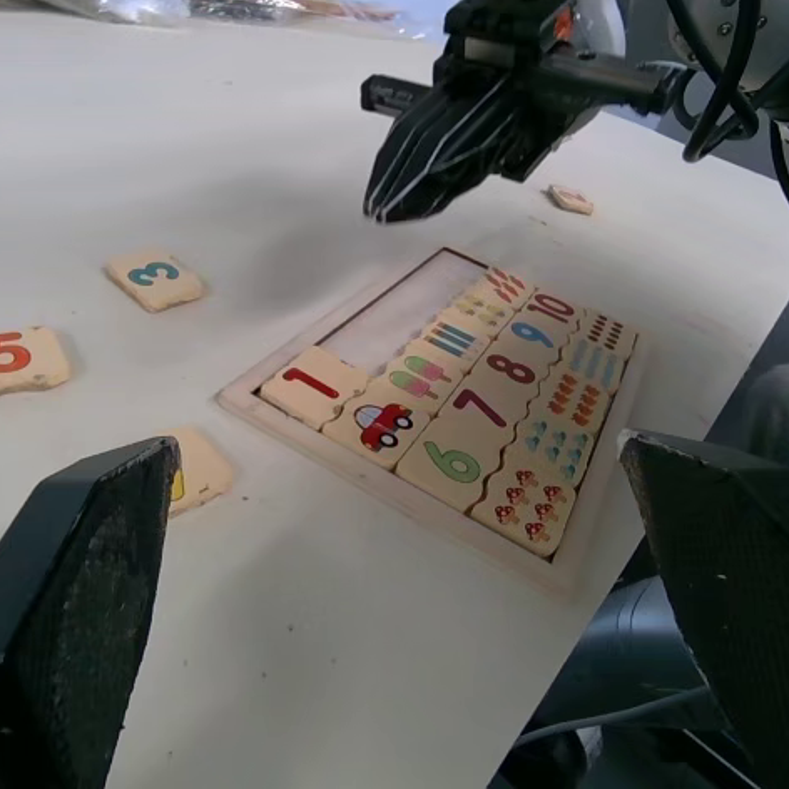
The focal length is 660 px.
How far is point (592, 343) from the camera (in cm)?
31.8
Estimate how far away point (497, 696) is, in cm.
16.7
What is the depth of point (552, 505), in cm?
22.2
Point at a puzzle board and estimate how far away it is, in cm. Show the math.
Location: (467, 395)
Edge pixels: (324, 320), (610, 469)
Apparent span = √((610 - 324)² + (469 - 320)²) = 322 px
Actual span ≈ 12.9 cm
Distance = focal length · actual span / apparent span = 660 · 12.9 / 322 = 26.4 cm
